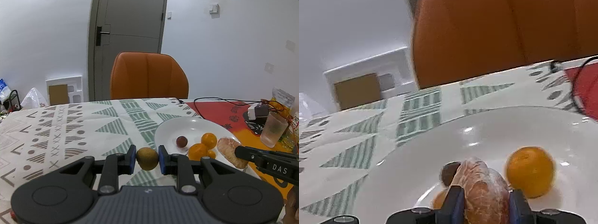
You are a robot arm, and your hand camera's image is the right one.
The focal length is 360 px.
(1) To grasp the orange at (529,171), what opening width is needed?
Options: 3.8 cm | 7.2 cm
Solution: 3.8 cm
